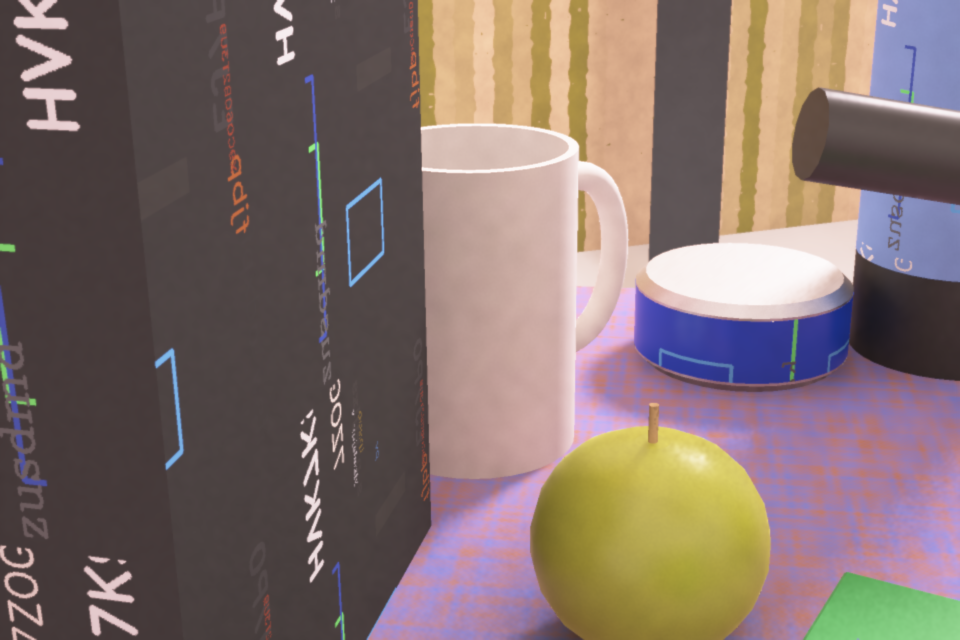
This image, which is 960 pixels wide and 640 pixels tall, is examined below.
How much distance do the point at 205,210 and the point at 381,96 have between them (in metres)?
0.105

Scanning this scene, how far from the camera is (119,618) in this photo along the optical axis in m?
0.249

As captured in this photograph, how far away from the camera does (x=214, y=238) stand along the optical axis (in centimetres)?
24.8

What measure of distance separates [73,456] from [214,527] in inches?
1.26

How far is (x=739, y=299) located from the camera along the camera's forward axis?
50.8 centimetres

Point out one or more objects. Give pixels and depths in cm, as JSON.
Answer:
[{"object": "can", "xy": [742, 316], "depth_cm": 50.0}]

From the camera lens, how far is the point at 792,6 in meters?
3.483

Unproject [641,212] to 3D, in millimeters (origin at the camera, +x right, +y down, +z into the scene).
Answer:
(421, -280, 3537)

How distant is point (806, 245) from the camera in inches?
139.76

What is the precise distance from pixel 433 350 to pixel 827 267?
0.621 feet

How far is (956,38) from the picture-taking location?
0.481 meters

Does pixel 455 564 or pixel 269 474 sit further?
pixel 455 564

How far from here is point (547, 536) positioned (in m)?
0.339

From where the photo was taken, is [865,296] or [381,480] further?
[865,296]

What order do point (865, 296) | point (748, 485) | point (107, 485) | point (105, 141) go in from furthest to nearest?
point (865, 296)
point (748, 485)
point (107, 485)
point (105, 141)

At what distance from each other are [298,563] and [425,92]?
299.5 cm

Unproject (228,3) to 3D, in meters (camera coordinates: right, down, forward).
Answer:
(-0.046, -0.057, 0.246)

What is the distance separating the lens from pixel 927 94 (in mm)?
493
